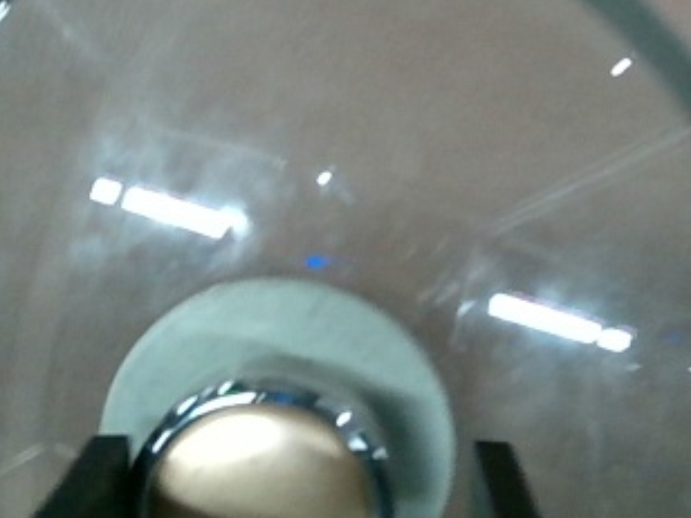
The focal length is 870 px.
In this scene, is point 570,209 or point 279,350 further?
point 570,209

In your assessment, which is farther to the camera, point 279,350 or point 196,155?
point 196,155

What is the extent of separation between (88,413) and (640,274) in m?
0.135

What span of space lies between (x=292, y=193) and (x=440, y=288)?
0.041 meters

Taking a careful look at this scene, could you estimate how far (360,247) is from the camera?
0.204 metres

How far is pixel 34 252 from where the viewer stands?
0.206 m

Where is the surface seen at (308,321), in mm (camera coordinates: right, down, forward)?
(-7, 12, 172)

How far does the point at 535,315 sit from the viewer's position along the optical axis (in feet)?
0.675

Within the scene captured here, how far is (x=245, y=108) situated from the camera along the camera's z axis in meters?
0.200

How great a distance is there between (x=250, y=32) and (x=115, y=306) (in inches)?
2.82

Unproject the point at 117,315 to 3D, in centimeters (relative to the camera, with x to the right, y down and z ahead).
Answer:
(-5.4, 1.3, 20.8)

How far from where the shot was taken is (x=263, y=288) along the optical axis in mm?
176

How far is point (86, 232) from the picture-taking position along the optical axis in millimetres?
205

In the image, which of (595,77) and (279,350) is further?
(595,77)

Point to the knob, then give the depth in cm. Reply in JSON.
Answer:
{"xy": [261, 505], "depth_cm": 15.0}

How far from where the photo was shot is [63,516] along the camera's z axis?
0.428ft

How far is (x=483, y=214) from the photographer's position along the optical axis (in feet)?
0.664

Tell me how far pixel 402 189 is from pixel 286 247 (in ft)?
0.100
